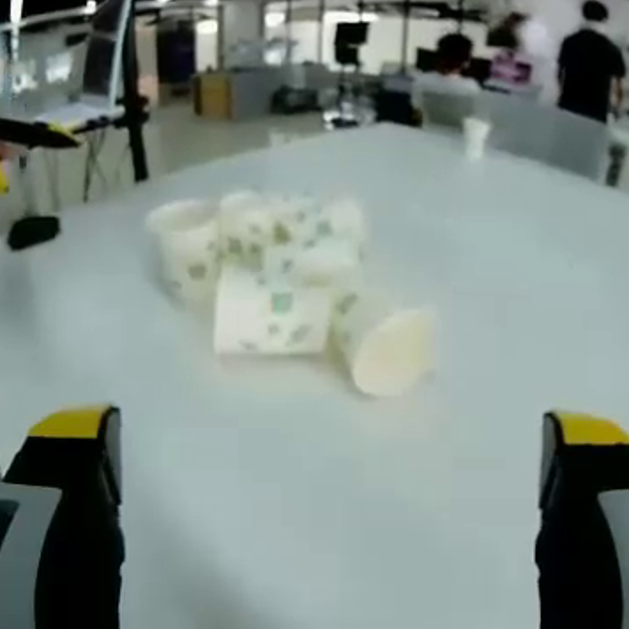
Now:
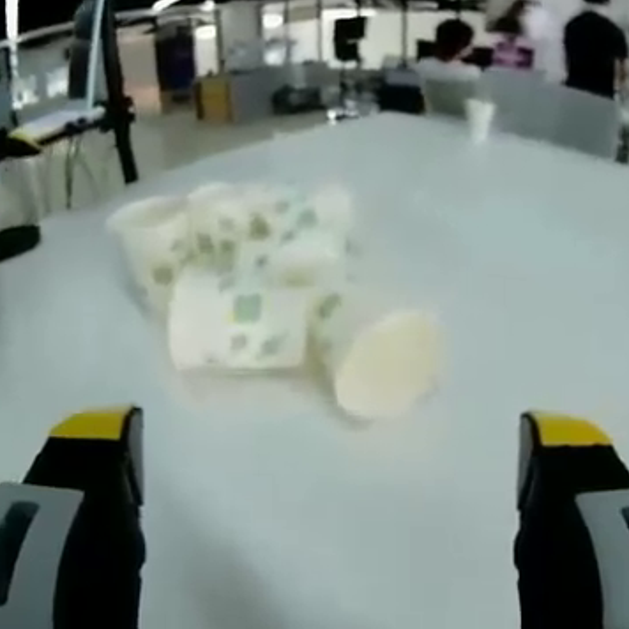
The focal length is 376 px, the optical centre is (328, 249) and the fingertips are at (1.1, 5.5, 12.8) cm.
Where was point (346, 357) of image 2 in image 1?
[362, 346]
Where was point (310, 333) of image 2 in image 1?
[331, 325]
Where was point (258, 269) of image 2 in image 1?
[285, 270]
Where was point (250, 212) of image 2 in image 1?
[273, 220]
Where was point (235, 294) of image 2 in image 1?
[270, 291]
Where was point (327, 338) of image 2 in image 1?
[347, 330]
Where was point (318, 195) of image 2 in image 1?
[333, 207]
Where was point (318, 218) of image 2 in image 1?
[334, 228]
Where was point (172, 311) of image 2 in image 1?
[217, 303]
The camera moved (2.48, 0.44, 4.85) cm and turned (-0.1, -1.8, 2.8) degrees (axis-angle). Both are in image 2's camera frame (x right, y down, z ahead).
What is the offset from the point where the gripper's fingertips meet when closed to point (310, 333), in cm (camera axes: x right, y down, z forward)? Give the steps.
Same point in image 1: (331, 325)
Lens distortion: small
With the camera's turn undone = (331, 325) rotated by (0.1, 1.8, -2.8) degrees = (347, 324)
Parallax in x = 347 - 310 = 37 px
Pixels from centre = 347 - 328 = 19 px
Depth = (focal length * move right - pixels from centre * move ahead) / parallax = (376 * 2.48 - 19 * 4.85) / 37 = (932.48 - 92.15) / 37 = 840.33 / 37 = 22.7 cm
Right of the camera = (x - centre x) * depth / focal length = (310 - 328) * 22.7 / 376 = -1.1 cm
Down from the camera = (y - centre y) * depth / focal length = (333 - 249) * 22.7 / 376 = 5.1 cm
From the fingertips = (right, down, depth) - fingertips = (-1.1, 5.1, 22.7) - (1.1, 5.5, 12.8) = (-2.2, -0.4, 9.9) cm
Would closing now pinch that exact spot? no
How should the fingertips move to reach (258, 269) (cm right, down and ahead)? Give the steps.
Same point in image 1: (285, 270)
Lens distortion: small
With the camera's turn undone = (285, 270) rotated by (0.1, 1.8, -2.8) degrees = (298, 271)
Parallax in x = 298 - 258 = 40 px
Pixels from centre = 298 - 328 = -30 px
Depth = (focal length * move right - pixels from centre * move ahead) / parallax = (376 * 2.48 - (-30) * 4.85) / 40 = (932.48 - (-145.5)) / 40 = 1077.98 / 40 = 26.9 cm
Right of the camera = (x - centre x) * depth / focal length = (258 - 328) * 26.9 / 376 = -5.0 cm
Down from the camera = (y - centre y) * depth / focal length = (269 - 249) * 26.9 / 376 = 1.4 cm
From the fingertips = (right, down, depth) - fingertips = (-5.0, 1.4, 26.9) - (1.1, 5.5, 12.8) = (-6.1, -4.1, 14.1) cm
Would closing now pinch that exact spot? no
